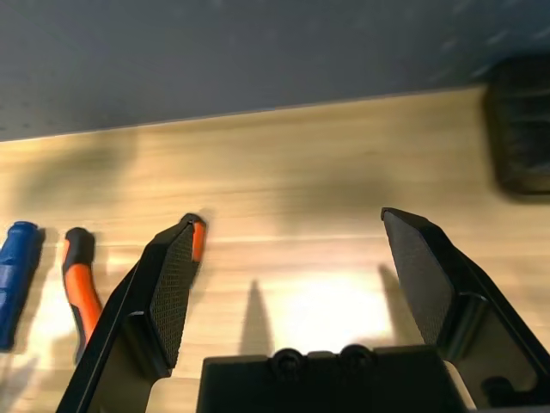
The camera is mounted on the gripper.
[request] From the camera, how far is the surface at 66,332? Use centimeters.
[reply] 21.9
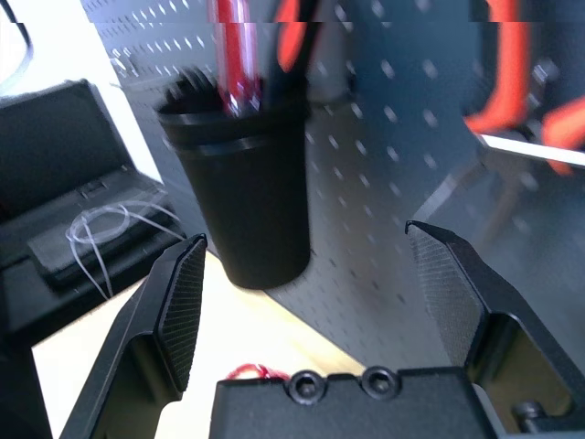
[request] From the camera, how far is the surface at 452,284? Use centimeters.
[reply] 9.5
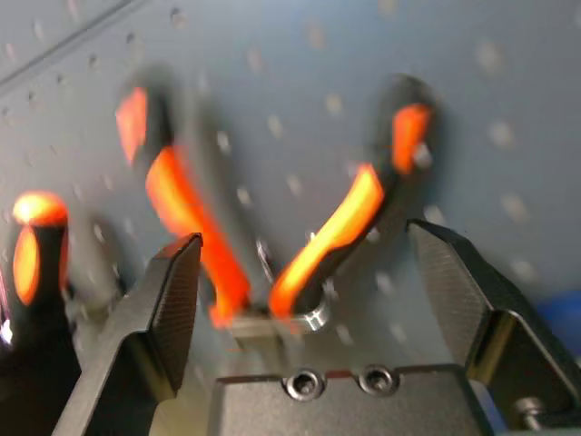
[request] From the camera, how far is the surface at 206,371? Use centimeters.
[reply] 21.7
